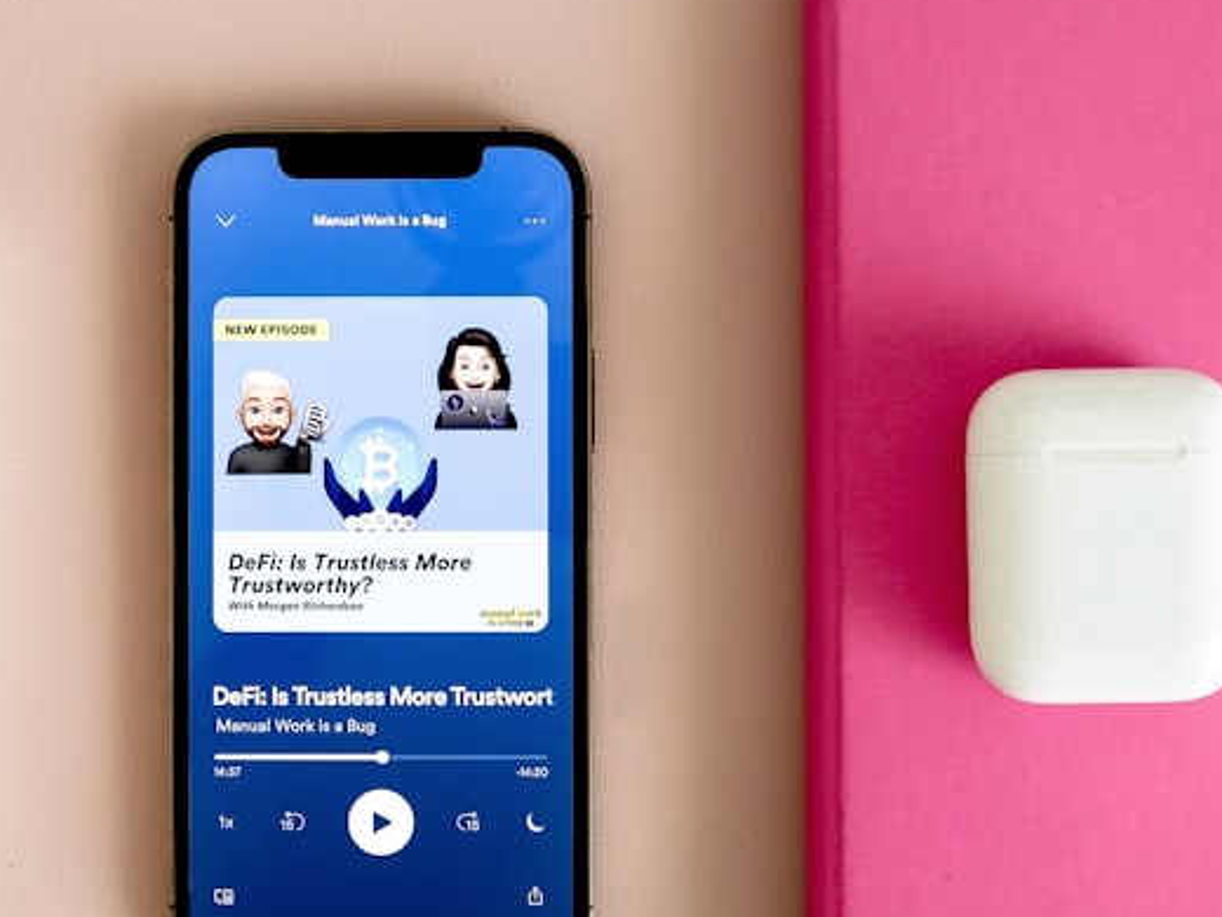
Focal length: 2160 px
Input: Quick one: depth of the smartphone near column 379, row 563? No need to be exact.
Output: 0.37 m
Input: What distance separates the notebook spine near column 821, row 598 from the camera? No need to be exact.
Output: 0.37 m
